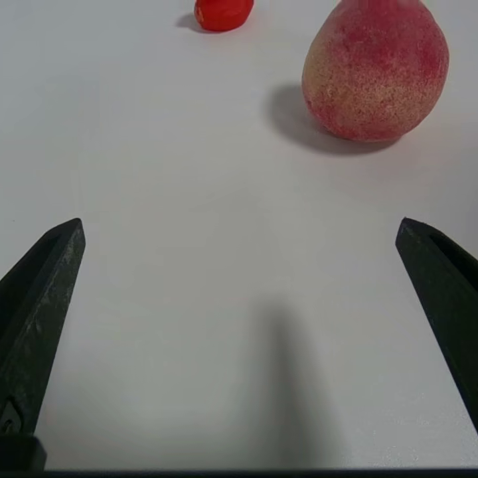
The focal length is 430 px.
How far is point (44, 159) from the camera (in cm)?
28.1
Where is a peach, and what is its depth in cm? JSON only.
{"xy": [374, 69], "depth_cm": 20.8}
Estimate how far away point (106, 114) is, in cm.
30.3
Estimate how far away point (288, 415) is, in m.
0.168
